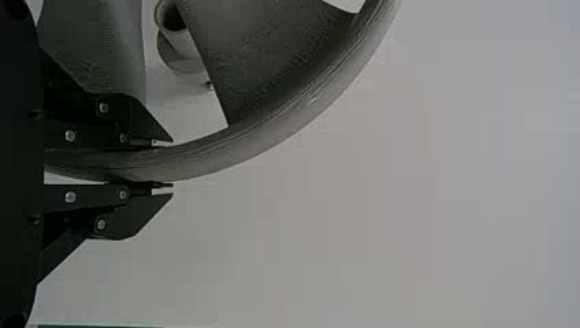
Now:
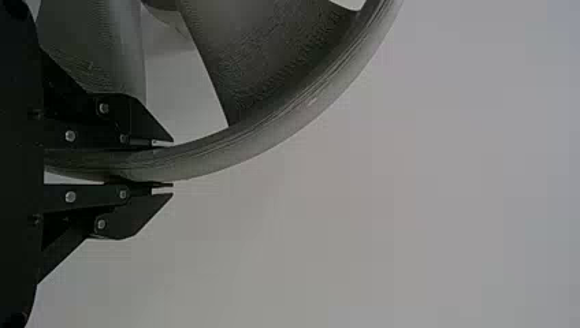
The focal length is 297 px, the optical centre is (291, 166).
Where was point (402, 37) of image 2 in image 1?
[358, 83]
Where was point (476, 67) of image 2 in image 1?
[413, 105]
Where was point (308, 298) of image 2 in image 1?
[290, 283]
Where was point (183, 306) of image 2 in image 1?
[194, 292]
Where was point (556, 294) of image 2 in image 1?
[478, 274]
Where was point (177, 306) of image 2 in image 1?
[188, 292]
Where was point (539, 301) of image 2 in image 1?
[466, 280]
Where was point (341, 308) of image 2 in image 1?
[316, 290]
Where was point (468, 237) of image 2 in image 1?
[411, 232]
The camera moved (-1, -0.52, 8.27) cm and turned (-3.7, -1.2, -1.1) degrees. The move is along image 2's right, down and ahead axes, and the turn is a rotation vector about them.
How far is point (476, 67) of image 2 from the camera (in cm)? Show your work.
In image 1: (413, 105)
Lens distortion: small
Corrected for the turn = (413, 105) rotated by (3.7, 1.2, 1.1) degrees = (424, 87)
Disparity in x = 424 − 476 = -52 px
Pixels from centre = 424 − 291 = 133 px
Depth = (focal length × move right − pixels from centre × move ahead) ÷ disparity = (297 × (-1) − 133 × 8.27) ÷ (-52) = (-297 − 1099.91) ÷ (-52) = -1396.91 ÷ (-52) = 26.9 cm
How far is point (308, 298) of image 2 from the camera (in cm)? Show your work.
In image 1: (290, 283)
Lens distortion: small
Corrected for the turn = (290, 283) rotated by (3.7, 1.2, 1.1) degrees = (294, 261)
Disparity in y = 261 − 298 = -37 px
Pixels from centre = 261 − 166 = 95 px
Depth = (focal length × move down − pixels from centre × move ahead) ÷ disparity = (297 × (-0.52) − 95 × 8.27) ÷ (-37) = (-154.44 − 785.65) ÷ (-37) = -940.09 ÷ (-37) = 25.4 cm
